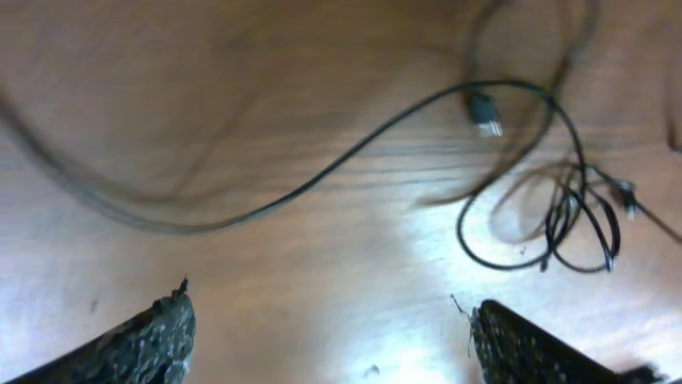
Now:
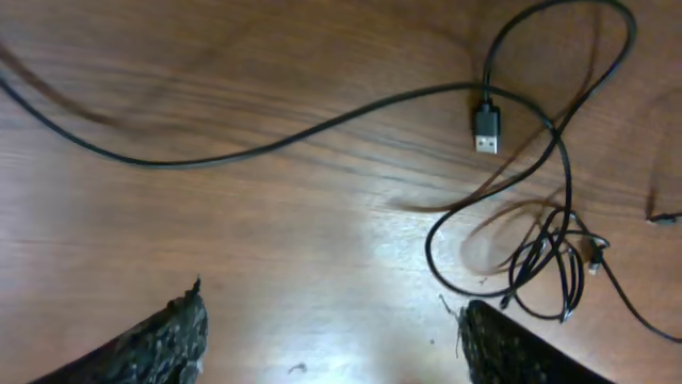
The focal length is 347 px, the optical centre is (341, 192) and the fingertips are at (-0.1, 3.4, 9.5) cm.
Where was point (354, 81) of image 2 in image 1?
[360, 110]
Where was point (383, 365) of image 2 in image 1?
[448, 352]
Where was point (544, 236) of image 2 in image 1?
[568, 195]
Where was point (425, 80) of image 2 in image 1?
[421, 91]
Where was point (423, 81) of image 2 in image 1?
[420, 93]
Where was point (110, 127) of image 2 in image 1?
[168, 203]
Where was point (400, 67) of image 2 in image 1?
[396, 87]
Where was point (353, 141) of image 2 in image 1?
[369, 160]
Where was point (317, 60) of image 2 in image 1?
[322, 102]
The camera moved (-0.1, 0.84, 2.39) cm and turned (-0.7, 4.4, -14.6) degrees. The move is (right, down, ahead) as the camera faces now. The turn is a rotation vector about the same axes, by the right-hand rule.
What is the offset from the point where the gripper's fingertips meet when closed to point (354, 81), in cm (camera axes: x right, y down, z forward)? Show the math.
Same point in image 1: (360, 110)
Lens distortion: small
With the camera's turn undone = (360, 110) rotated by (0.7, -4.4, 14.6) degrees = (354, 110)
Shift in y = 110 − 81 = 29 px
Pixels from centre = 110 − 192 = -82 px
Depth = (focal length × move down − pixels from centre × move ahead) ÷ shift = (347 × 0.84 − (-82) × 2.39) ÷ 29 = (291.48 − (-195.98)) ÷ 29 = 487.46 ÷ 29 = 16.8 cm
Right of the camera = (x − centre x) × depth ÷ focal length = (354 − 341) × 16.8 ÷ 347 = 0.6 cm
Down from the camera = (y − centre y) × depth ÷ focal length = (81 − 192) × 16.8 ÷ 347 = -5.4 cm
From the fingertips = (right, down, depth) − fingertips = (0.6, -5.4, 16.8) − (-0.1, 3.4, 9.5) = (0.7, -8.8, 7.3) cm
Between the fingers? no
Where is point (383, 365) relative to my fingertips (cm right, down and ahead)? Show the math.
Same point in image 1: (448, 352)
Lens distortion: small
With the camera's turn undone = (448, 352) rotated by (0.7, -4.4, 14.6) degrees = (377, 362)
Shift in x = 377 − 383 = -6 px, too small to triangulate
Depth by eye ≈ 30.9 cm
Right of the camera = (x − centre x) × depth ÷ focal length = (383 − 341) × 30.9 ÷ 347 = 3.7 cm
Down from the camera = (y − centre y) × depth ÷ focal length = (365 − 192) × 30.9 ÷ 347 = 15.4 cm
From the fingertips = (right, down, depth) − fingertips = (3.7, 15.4, 30.9) − (-0.1, 3.4, 9.5) = (3.8, 12.0, 21.4) cm
Between the fingers? no
